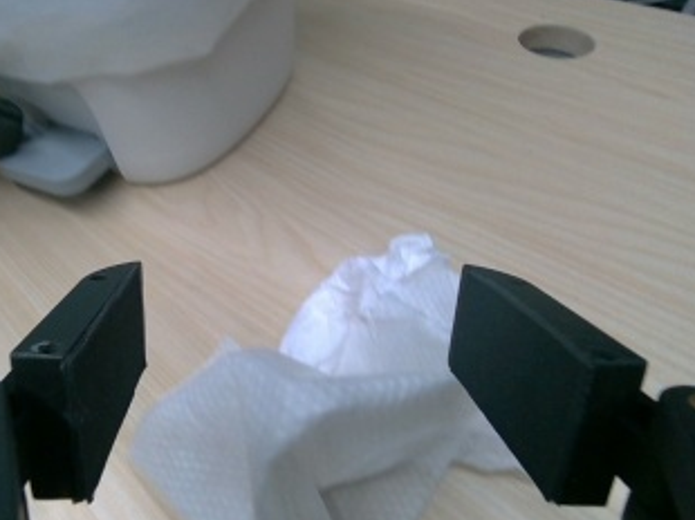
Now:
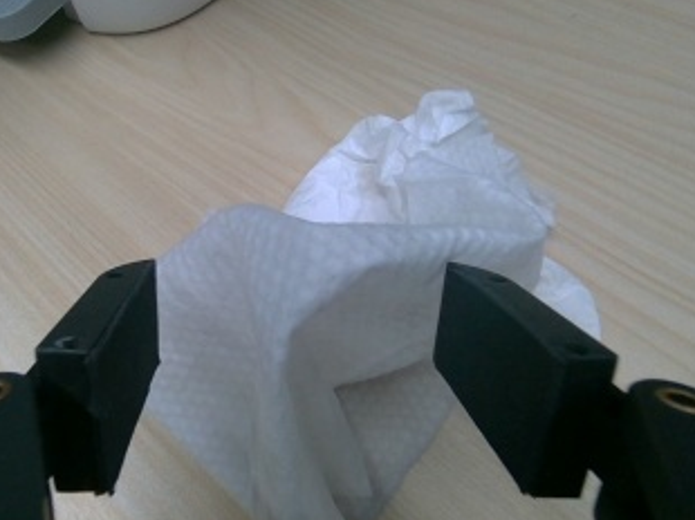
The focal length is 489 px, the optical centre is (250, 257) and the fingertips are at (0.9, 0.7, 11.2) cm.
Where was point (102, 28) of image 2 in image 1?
[139, 179]
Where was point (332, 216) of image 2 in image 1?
[324, 342]
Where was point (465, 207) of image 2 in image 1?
[417, 342]
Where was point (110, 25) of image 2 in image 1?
[146, 177]
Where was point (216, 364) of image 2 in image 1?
[227, 472]
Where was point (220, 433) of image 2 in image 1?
out of view
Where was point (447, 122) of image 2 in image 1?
[413, 259]
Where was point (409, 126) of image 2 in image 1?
[382, 265]
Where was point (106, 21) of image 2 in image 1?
[142, 174]
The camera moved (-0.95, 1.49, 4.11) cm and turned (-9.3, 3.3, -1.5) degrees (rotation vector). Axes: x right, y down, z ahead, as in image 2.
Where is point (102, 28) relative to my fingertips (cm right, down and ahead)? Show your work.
In image 1: (139, 179)
Lens distortion: small
With the camera's turn undone = (139, 179) rotated by (9.3, -3.3, 1.5) degrees = (107, 89)
Parallax in y = 89 - 28 = 61 px
Pixels from centre = 89 - 257 = -168 px
Depth = (focal length * move down - pixels from centre * move ahead) / parallax = (489 * 1.49 - (-168) * 4.11) / 61 = (728.61 - (-690.48)) / 61 = 1419.09 / 61 = 23.3 cm
Right of the camera = (x - centre x) * depth / focal length = (102 - 250) * 23.3 / 489 = -7.1 cm
Down from the camera = (y - centre y) * depth / focal length = (28 - 257) * 23.3 / 489 = -10.9 cm
Offset = (right, down, depth) - fingertips = (-7.1, -10.9, 23.3) - (0.9, 0.7, 11.2) = (-8.0, -11.6, 12.1) cm
Would closing now pinch that exact spot? no
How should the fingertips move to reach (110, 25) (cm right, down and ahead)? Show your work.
In image 1: (146, 177)
Lens distortion: small
With the camera's turn undone = (146, 177) rotated by (9.3, -3.3, 1.5) degrees = (114, 87)
Parallax in y = 87 - 25 = 62 px
Pixels from centre = 87 - 257 = -170 px
Depth = (focal length * move down - pixels from centre * move ahead) / parallax = (489 * 1.49 - (-170) * 4.11) / 62 = (728.61 - (-698.7)) / 62 = 1427.31 / 62 = 23.0 cm
Right of the camera = (x - centre x) * depth / focal length = (110 - 250) * 23.0 / 489 = -6.6 cm
Down from the camera = (y - centre y) * depth / focal length = (25 - 257) * 23.0 / 489 = -10.9 cm
Offset = (right, down, depth) - fingertips = (-6.6, -10.9, 23.0) - (0.9, 0.7, 11.2) = (-7.5, -11.6, 11.8) cm
Would closing now pinch that exact spot? no
